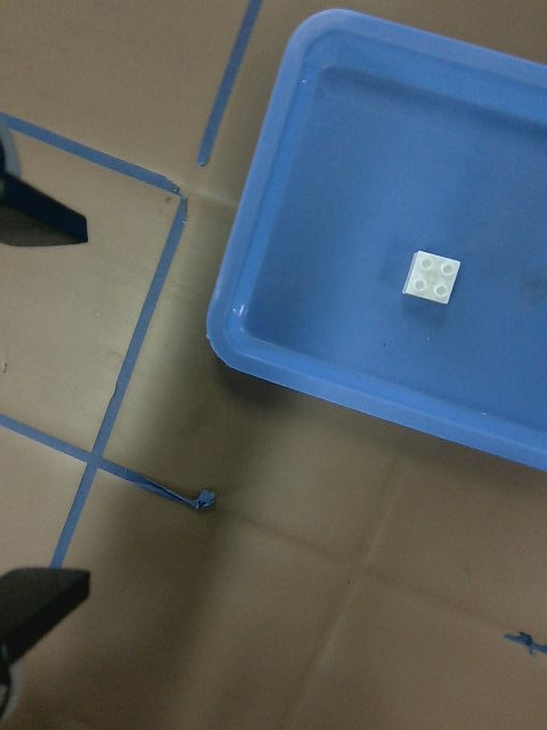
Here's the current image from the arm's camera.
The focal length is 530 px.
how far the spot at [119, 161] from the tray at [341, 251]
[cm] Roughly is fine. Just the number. 20
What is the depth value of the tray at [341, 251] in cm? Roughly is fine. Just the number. 42
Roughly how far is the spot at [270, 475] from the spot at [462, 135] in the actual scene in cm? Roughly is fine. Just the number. 31
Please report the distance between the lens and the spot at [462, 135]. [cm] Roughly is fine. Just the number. 40
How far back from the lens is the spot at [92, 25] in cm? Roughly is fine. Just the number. 43
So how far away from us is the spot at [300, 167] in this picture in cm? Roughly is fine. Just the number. 41
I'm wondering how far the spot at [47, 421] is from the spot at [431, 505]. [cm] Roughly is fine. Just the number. 34
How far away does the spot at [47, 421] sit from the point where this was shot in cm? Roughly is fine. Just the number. 47
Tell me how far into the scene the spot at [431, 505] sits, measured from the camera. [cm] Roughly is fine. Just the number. 43
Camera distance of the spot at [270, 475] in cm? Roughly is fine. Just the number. 45
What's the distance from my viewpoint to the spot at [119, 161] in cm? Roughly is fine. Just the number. 44
